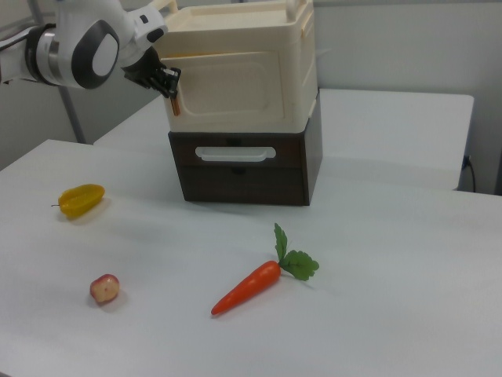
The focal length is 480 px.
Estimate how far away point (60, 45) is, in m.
0.76
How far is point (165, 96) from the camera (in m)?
1.07
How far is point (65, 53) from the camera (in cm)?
75.6
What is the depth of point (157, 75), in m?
0.97
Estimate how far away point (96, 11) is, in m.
0.77
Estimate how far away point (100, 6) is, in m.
0.77
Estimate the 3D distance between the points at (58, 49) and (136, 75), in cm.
19.5
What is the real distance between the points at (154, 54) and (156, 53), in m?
0.01
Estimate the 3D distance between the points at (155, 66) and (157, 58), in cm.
1.6
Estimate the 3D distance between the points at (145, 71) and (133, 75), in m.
0.03
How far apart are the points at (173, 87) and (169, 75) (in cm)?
3.7
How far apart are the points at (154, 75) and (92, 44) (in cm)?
22.4
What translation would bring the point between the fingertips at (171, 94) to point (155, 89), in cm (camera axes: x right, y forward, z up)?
-2.8, -3.9, 0.4
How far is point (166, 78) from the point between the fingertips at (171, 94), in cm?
6.7
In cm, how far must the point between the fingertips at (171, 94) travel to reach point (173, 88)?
6.7
